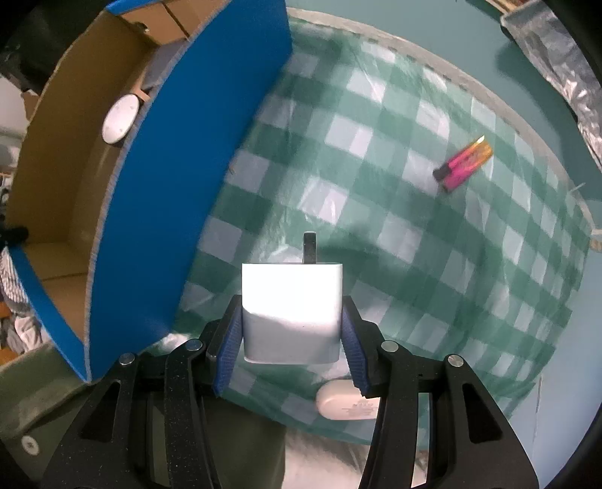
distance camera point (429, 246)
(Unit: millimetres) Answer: Roughly 164 mm from the viewpoint.
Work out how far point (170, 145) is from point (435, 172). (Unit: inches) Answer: Roughly 7.5 in.
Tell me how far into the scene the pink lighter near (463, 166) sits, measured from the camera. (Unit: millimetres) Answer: 148 mm from the camera.
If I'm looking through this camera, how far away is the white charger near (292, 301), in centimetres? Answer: About 10.1 cm from the camera.
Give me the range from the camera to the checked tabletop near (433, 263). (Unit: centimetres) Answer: It's roughly 16.3 cm from the lens.
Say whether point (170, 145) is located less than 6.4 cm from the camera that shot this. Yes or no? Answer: no
